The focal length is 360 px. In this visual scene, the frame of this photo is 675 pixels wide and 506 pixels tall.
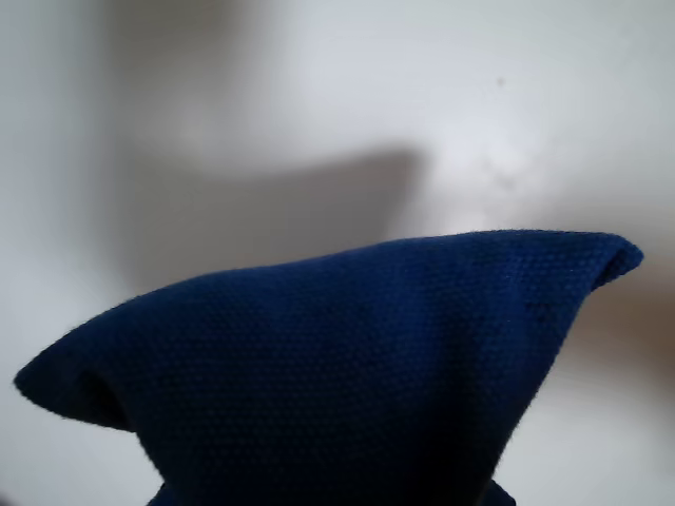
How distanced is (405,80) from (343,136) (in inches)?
1.11

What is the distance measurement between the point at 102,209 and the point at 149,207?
1.9 cm

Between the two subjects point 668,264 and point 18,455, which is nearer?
point 668,264

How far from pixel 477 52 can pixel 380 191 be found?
2.20 inches

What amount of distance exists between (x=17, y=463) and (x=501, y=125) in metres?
0.313

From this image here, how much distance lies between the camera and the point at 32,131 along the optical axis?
137 mm

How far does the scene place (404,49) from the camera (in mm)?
124

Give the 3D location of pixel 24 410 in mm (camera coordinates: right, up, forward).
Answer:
(-167, -82, 194)

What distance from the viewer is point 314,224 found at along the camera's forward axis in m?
0.151

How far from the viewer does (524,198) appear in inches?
5.49

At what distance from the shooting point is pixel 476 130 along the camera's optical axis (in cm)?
13.1

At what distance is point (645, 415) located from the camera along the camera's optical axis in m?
0.155

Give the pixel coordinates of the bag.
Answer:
(348, 369)

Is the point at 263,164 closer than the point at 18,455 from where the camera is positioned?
Yes

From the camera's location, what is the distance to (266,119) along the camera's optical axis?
134 mm

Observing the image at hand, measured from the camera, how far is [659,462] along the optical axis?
16.6 centimetres

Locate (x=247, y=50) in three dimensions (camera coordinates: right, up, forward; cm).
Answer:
(-3.0, 7.1, 12.5)
